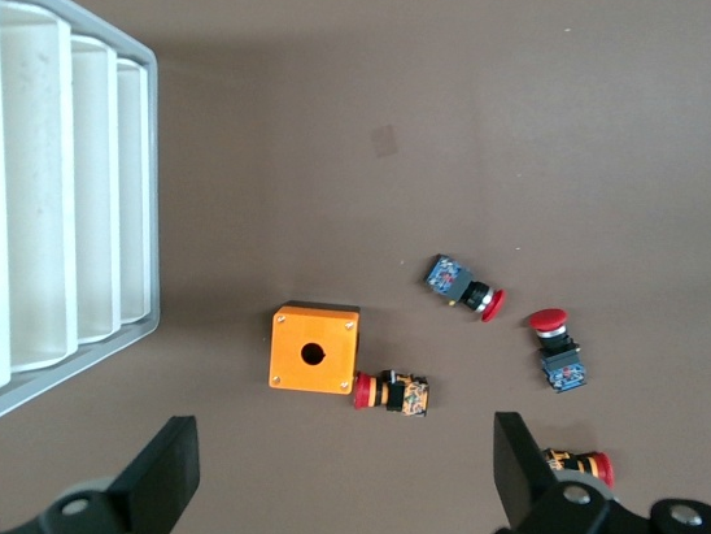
Q1. What side-to-side motion aligns the claw with the orange box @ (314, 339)? (in m)
A1. left by 0.051

Q2. How far forward until the jaws are level with the orange box? (in m) Number only.
A2. 0.298

